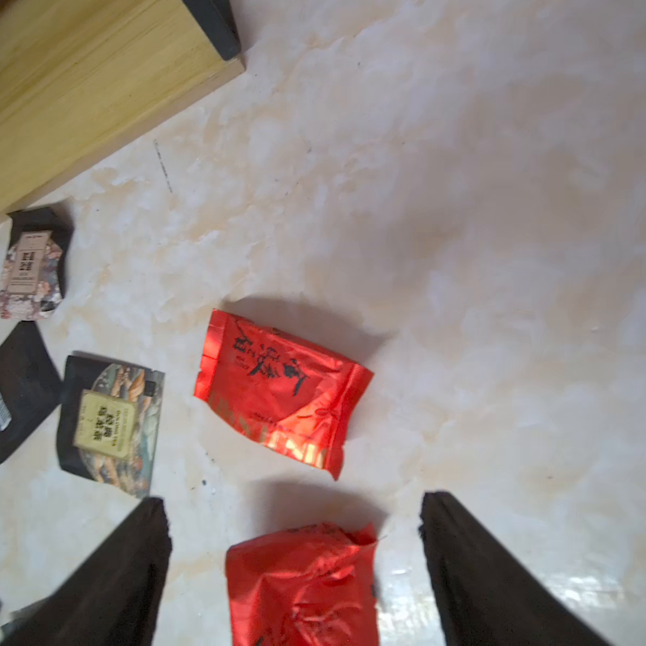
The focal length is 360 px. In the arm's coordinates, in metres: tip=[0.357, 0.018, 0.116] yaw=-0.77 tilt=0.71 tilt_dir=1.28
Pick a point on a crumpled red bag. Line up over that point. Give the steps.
Crumpled red bag: pixel (302, 580)
Where the gripper would land: (367, 450)
Error right in the picture ~ -0.026 m
Error up in the picture ~ -0.052 m
Picture right, in the arm's axes = (cos(yaw), sin(yaw)) = (cos(-0.77), sin(-0.77)) = (0.718, -0.696)
Picture up, in the arm's axes = (-sin(yaw), cos(yaw)) = (0.696, 0.718)
Move = error right * picture right + error up * picture up = -0.026 * (0.718, -0.696) + (-0.052) * (0.696, 0.718) = (-0.055, -0.019) m
Goal = tip + move = (0.357, 0.018) + (-0.055, -0.019) = (0.302, -0.001) m
Length of the move = sqrt((-0.055)**2 + (-0.019)**2) = 0.058 m
Lined up already (within 0.02 m)? 0.058 >= 0.02, so no
